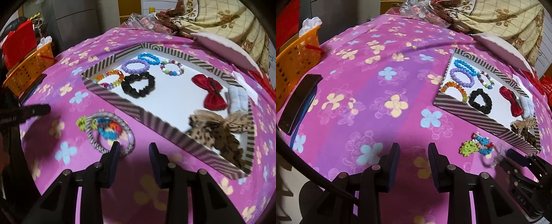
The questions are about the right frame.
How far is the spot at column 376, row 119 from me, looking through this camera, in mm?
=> 170 millimetres
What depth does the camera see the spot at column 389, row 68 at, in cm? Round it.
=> 24 centimetres
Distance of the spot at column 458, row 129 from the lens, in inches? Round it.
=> 7 inches
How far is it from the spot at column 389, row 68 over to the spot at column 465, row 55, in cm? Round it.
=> 24 centimetres
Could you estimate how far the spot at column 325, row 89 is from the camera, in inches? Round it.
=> 7 inches
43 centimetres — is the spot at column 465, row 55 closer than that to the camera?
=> yes
